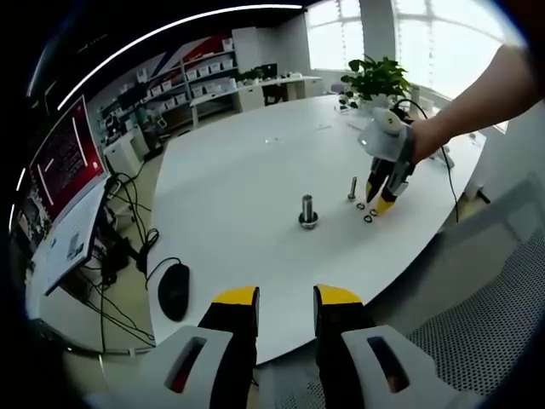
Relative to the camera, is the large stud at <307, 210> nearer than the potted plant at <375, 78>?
Yes.
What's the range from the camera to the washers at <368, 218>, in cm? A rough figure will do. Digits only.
34
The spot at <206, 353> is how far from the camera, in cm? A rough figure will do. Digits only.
5
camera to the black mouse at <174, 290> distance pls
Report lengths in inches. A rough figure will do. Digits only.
10
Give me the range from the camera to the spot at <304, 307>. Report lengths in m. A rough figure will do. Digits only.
0.24
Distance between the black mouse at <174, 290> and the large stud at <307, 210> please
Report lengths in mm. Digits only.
280
